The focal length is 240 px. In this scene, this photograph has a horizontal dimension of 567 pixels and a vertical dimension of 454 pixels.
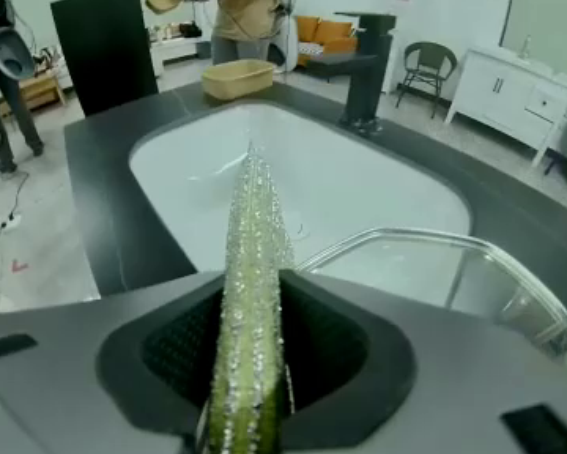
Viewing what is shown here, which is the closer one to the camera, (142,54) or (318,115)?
(318,115)

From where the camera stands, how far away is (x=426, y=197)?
11.64 inches

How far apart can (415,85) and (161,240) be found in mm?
3118

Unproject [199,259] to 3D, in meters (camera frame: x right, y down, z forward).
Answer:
(-0.131, 0.055, 0.371)

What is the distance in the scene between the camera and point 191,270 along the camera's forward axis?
20.3cm

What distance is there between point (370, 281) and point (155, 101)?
517mm

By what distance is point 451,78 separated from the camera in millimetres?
1952

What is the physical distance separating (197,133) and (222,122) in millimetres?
59

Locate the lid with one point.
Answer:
(496, 284)

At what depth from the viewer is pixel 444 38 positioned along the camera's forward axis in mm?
1771

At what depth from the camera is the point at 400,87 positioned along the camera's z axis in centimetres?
237.1

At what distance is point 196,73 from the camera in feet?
8.79

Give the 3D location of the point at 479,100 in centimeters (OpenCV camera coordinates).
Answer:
(187.5, -102.1, 166.3)

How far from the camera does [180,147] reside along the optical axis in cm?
37.1

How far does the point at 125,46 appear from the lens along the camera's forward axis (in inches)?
24.79

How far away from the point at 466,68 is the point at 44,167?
12.449 feet

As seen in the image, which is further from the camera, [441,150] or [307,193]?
[307,193]

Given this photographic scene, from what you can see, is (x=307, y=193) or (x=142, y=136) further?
(x=307, y=193)
